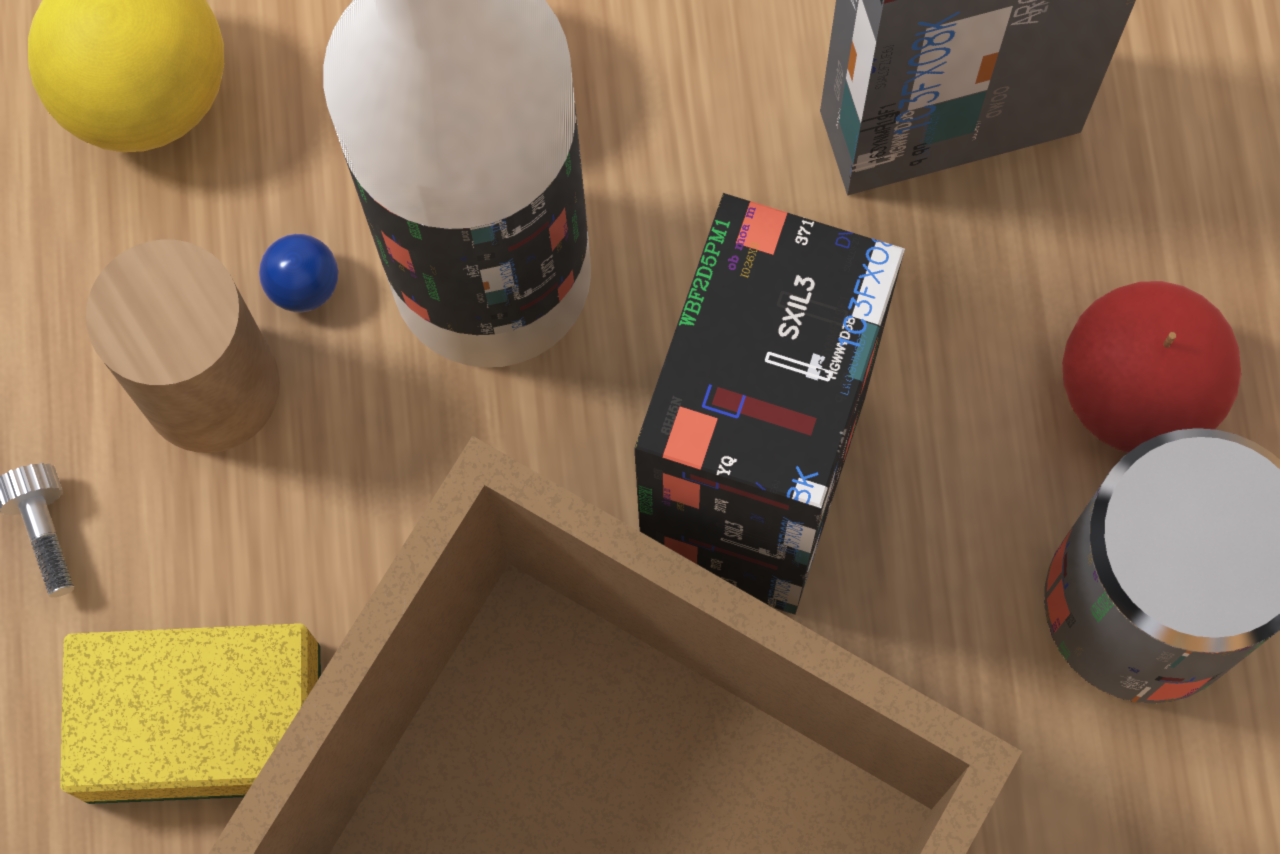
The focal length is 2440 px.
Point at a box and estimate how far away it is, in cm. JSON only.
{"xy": [762, 395], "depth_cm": 73.8}
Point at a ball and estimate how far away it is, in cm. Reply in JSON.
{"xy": [126, 68], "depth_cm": 87.8}
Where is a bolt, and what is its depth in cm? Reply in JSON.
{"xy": [31, 504], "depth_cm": 88.6}
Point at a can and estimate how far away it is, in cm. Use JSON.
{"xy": [1170, 567], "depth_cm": 77.9}
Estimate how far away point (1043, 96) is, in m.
0.89
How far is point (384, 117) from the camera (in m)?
0.72
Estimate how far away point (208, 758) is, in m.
0.84
